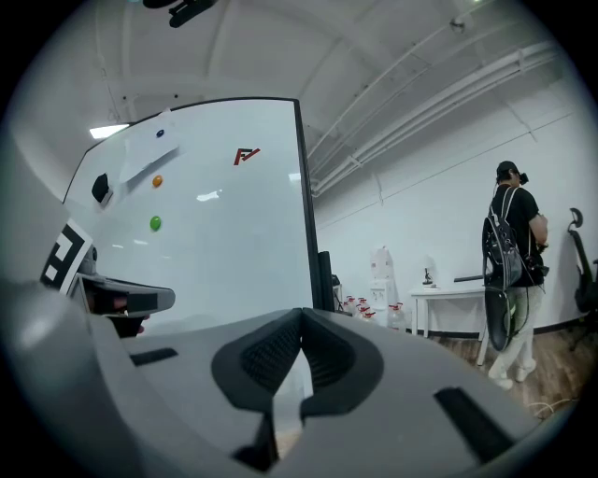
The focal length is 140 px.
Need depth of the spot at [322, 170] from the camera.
about 306.2 cm
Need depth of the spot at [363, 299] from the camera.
about 239.1 cm
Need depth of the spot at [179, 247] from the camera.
about 23.1 cm
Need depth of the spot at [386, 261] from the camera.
about 206.0 cm
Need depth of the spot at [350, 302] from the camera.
about 242.5 cm
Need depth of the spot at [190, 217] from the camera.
about 24.9 cm
